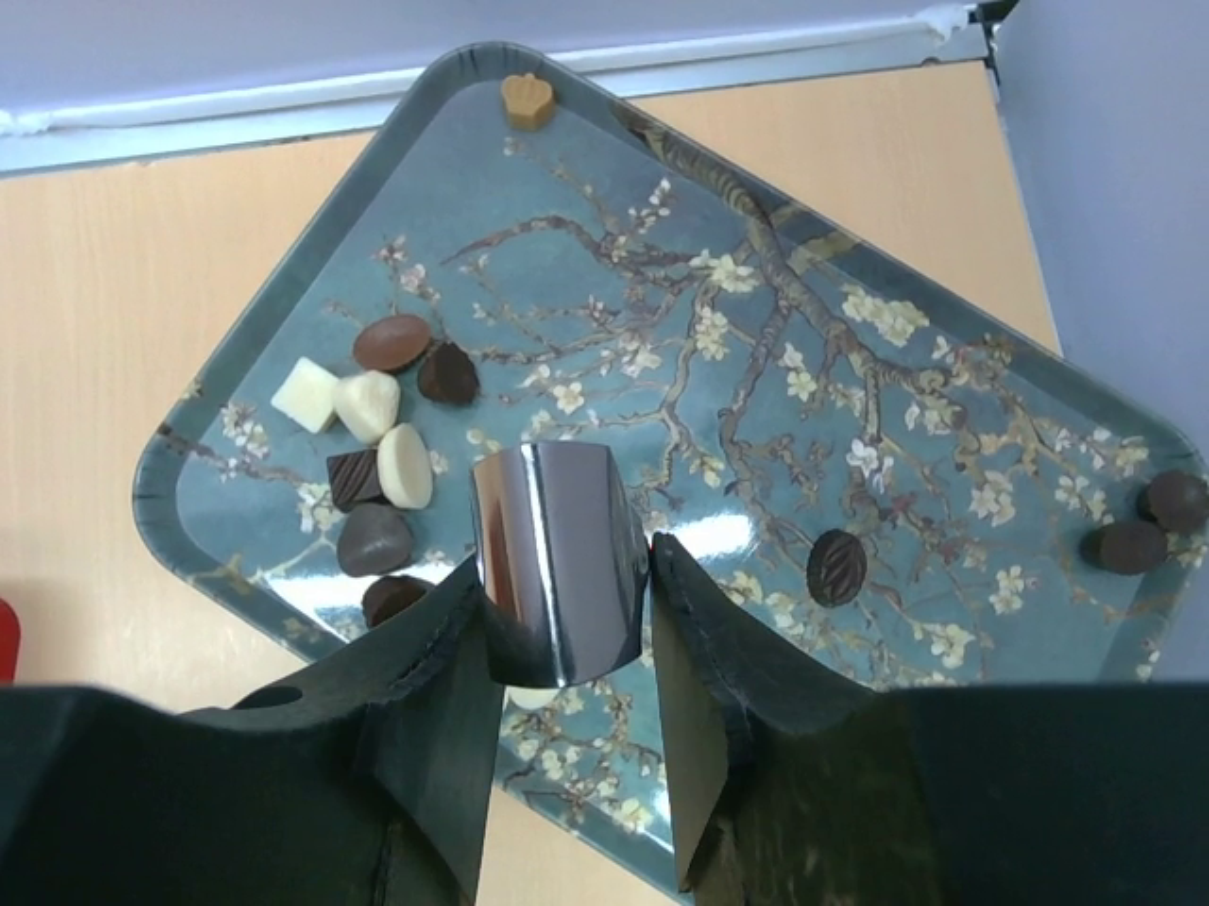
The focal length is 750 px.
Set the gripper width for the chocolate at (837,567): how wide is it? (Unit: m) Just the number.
0.026
